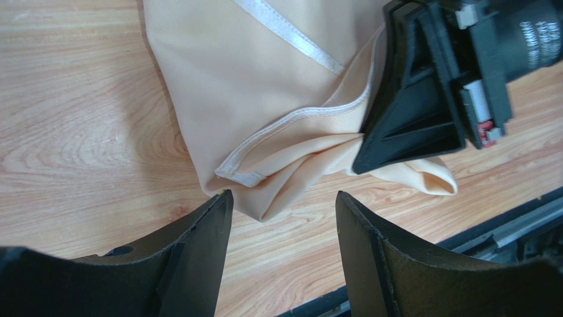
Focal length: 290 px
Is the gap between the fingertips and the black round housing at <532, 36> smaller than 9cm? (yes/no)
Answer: no
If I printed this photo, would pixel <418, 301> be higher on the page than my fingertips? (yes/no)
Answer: no
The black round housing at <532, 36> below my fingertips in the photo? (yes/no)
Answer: no
